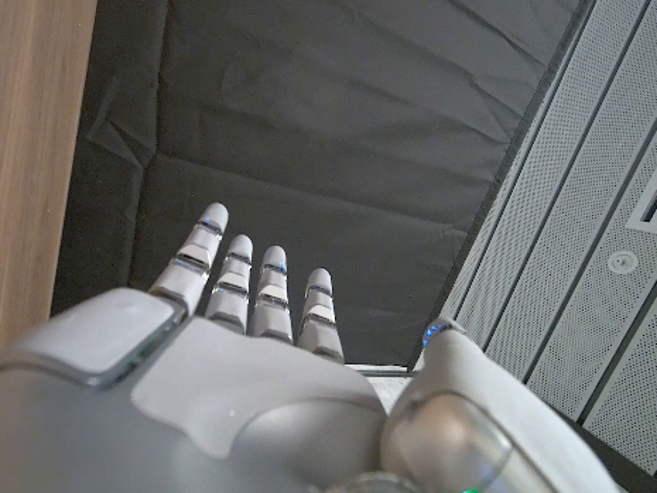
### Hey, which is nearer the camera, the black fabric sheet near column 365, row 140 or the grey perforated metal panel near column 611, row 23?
The black fabric sheet sits closer.

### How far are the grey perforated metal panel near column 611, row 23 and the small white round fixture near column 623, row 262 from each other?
Estimated: 87.2 cm.

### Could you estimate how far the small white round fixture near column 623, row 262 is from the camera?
About 103.6 cm.

